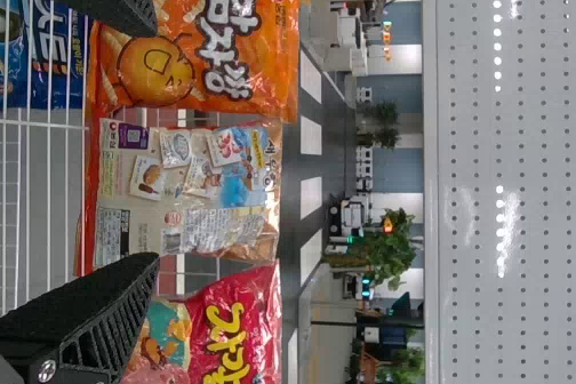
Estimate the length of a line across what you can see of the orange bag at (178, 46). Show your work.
Real size: about 21.3 cm
Opposite edges: (91, 44), (297, 51)
Apparent size = sqrt((297 - 91)^2 + (51 - 44)^2) = 206 px
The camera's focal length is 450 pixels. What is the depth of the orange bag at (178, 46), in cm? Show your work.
Distance = focal length * real size / apparent size = 450 * 21.3 / 206 = 46.5 cm
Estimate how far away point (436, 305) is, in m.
0.499
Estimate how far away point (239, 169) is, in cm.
47.1
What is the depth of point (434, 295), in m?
0.500
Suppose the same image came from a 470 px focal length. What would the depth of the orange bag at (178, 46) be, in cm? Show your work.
Distance = focal length * real size / apparent size = 470 * 21.3 / 206 = 48.6 cm
